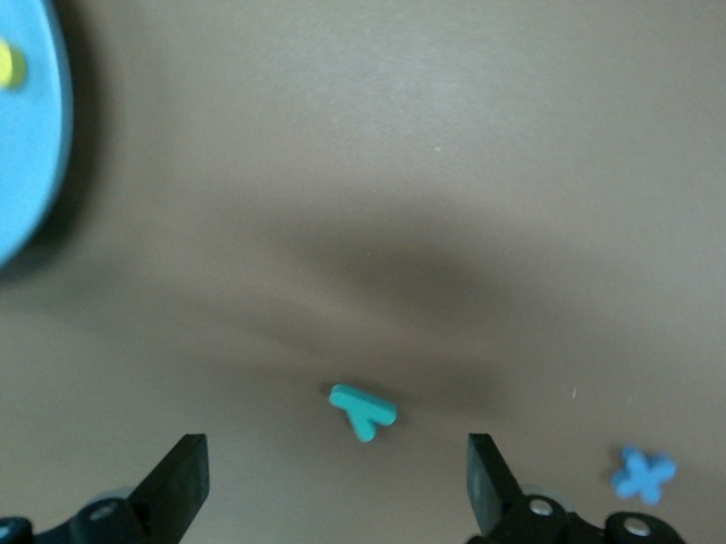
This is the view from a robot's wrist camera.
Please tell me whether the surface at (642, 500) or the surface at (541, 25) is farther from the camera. surface at (642, 500)
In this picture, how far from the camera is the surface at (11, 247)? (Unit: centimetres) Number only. 19.3
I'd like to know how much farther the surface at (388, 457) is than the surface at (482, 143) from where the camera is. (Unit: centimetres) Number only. 4.7
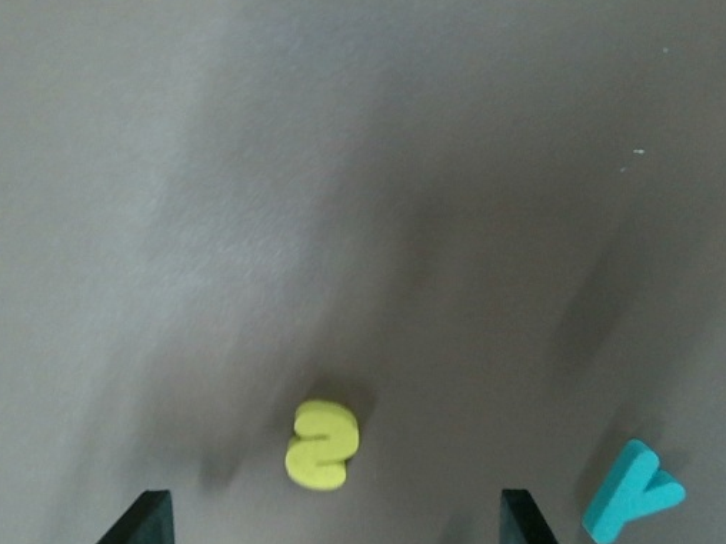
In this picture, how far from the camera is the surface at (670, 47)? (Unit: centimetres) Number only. 15.4
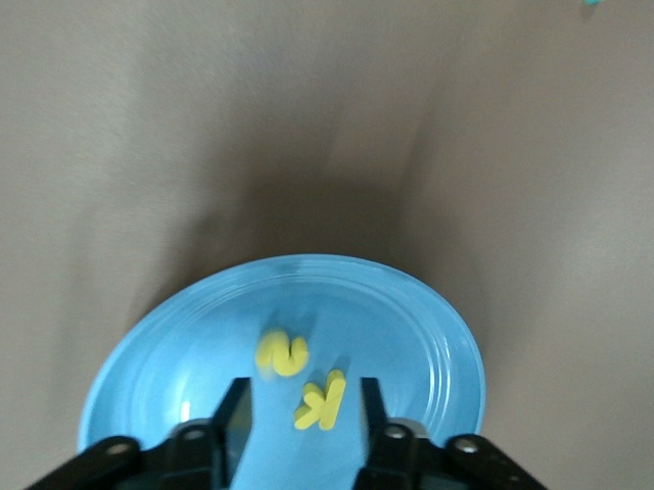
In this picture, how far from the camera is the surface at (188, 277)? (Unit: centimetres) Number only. 18.5
